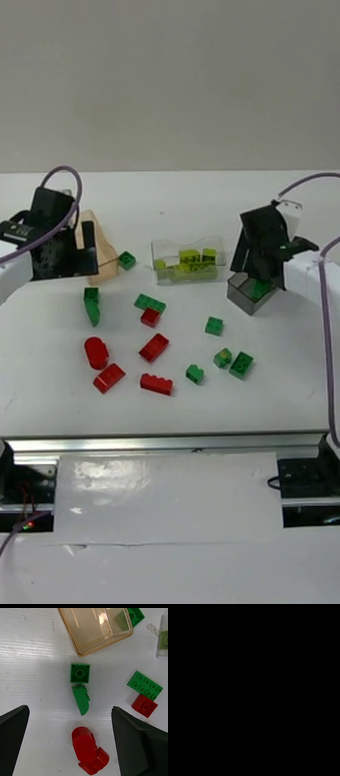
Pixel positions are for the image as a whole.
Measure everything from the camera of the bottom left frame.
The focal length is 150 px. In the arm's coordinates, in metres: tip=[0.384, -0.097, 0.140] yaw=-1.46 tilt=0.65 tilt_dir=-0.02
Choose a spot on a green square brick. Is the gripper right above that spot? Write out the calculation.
Green square brick: pixel (80, 673)
Going straight down, the gripper lands at: (63, 685)
Gap right in the image ≈ 0.027 m
Gap up in the image ≈ 0.026 m
Image right, in the arm's axes = (cos(yaw), sin(yaw)) = (cos(-1.46), sin(-1.46)) = (0.111, -0.994)
Image up, in the arm's axes = (-sin(yaw), cos(yaw)) = (0.994, 0.111)
Move = gap right × image right + gap up × image up = 0.027 × (0.111, -0.994) + 0.026 × (0.994, 0.111) = (0.029, -0.024) m
New position = tip + move = (0.384, -0.097) + (0.029, -0.024) = (0.413, -0.121) m
Distance to move = √(0.029² + (-0.024)²) = 0.038 m
Lined up (within 0.02 m)? 0.038 ≥ 0.02, so no
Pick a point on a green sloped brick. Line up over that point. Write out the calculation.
Green sloped brick: pixel (82, 698)
Going straight down, the gripper lands at: (63, 685)
Gap right in the image ≈ 0.029 m
Gap up in the image ≈ -0.015 m
Image right, in the arm's axes = (cos(yaw), sin(yaw)) = (cos(-1.46), sin(-1.46)) = (0.111, -0.994)
Image up, in the arm's axes = (-sin(yaw), cos(yaw)) = (0.994, 0.111)
Move = gap right × image right + gap up × image up = 0.029 × (0.111, -0.994) + (-0.015) × (0.994, 0.111) = (-0.012, -0.030) m
New position = tip + move = (0.384, -0.097) + (-0.012, -0.030) = (0.372, -0.127) m
Distance to move = √((-0.012)² + (-0.030)²) = 0.032 m
Already lined up (within 0.02 m)? 0.032 ≥ 0.02, so no
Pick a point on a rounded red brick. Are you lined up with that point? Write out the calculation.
Rounded red brick: pixel (87, 750)
Going straight down, the gripper lands at: (63, 685)
Gap right in the image ≈ 0.041 m
Gap up in the image ≈ -0.117 m
Image right, in the arm's axes = (cos(yaw), sin(yaw)) = (cos(-1.46), sin(-1.46)) = (0.111, -0.994)
Image up, in the arm's axes = (-sin(yaw), cos(yaw)) = (0.994, 0.111)
Move = gap right × image right + gap up × image up = 0.041 × (0.111, -0.994) + (-0.117) × (0.994, 0.111) = (-0.112, -0.054) m
New position = tip + move = (0.384, -0.097) + (-0.112, -0.054) = (0.272, -0.151) m
Distance to move = √((-0.112)² + (-0.054)²) = 0.124 m
Lined up (within 0.02 m)? 0.124 ≥ 0.02, so no
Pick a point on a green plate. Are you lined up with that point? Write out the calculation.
Green plate: pixel (144, 685)
Going straight down, the gripper lands at: (63, 685)
Gap right in the image ≈ 0.150 m
Gap up in the image ≈ 0.002 m
Image right, in the arm's axes = (cos(yaw), sin(yaw)) = (cos(-1.46), sin(-1.46)) = (0.111, -0.994)
Image up, in the arm's axes = (-sin(yaw), cos(yaw)) = (0.994, 0.111)
Move = gap right × image right + gap up × image up = 0.150 × (0.111, -0.994) + 0.002 × (0.994, 0.111) = (0.019, -0.149) m
New position = tip + move = (0.384, -0.097) + (0.019, -0.149) = (0.403, -0.246) m
Distance to move = √(0.019² + (-0.149)²) = 0.150 m
Lined up (within 0.02 m)? 0.150 ≥ 0.02, so no
